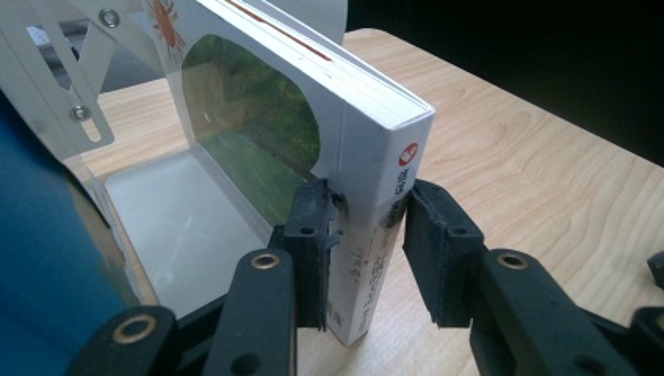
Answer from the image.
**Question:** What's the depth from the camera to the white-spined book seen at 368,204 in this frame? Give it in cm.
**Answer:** Approximately 8.7 centimeters.

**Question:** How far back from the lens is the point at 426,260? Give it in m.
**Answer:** Approximately 0.084 meters.

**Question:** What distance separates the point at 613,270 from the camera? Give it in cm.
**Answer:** Approximately 21.0 centimeters.

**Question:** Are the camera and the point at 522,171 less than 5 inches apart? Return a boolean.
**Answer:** False

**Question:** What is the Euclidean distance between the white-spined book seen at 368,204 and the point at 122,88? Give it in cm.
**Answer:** Approximately 32.3 centimeters.

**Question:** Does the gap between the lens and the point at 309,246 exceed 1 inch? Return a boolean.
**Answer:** True

